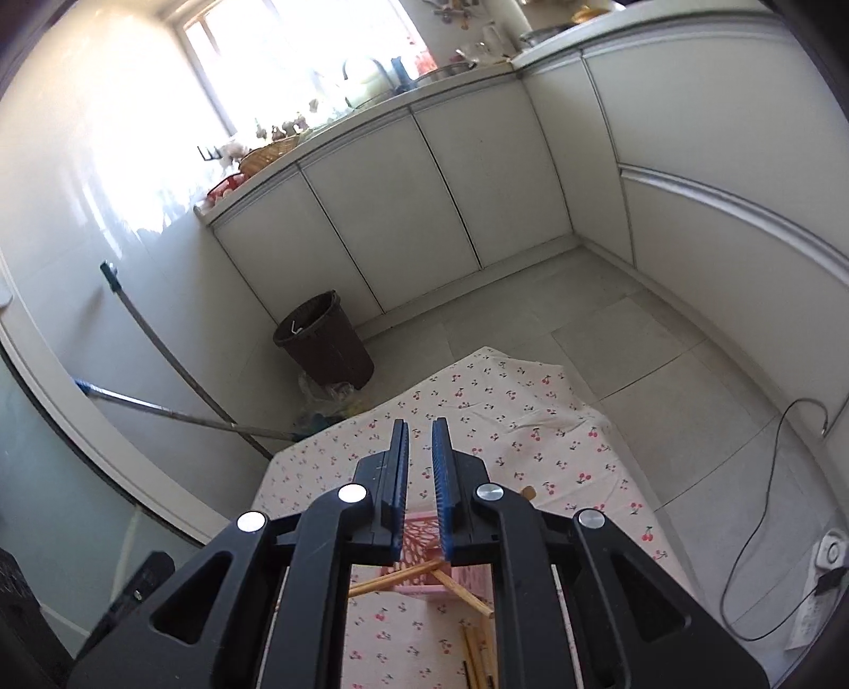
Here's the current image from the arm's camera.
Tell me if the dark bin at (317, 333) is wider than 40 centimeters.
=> No.
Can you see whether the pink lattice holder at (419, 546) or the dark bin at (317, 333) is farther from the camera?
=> The dark bin.
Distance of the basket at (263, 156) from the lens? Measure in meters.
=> 0.927 meters.
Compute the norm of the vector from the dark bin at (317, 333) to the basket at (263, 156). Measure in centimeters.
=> 69.4 centimeters.
